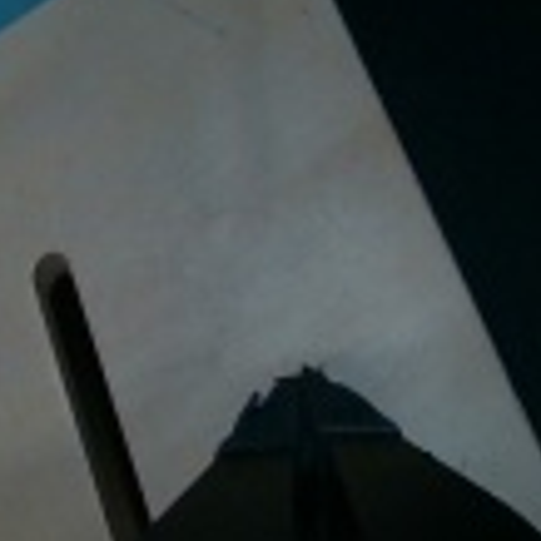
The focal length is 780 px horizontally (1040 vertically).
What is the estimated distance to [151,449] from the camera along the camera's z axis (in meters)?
0.151

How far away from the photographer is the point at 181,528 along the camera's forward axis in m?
0.091

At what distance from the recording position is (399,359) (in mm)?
149

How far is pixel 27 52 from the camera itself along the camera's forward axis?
17.7cm

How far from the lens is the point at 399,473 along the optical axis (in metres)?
0.105

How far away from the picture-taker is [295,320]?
15.4 centimetres

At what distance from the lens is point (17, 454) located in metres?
0.154

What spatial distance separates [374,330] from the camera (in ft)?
0.496
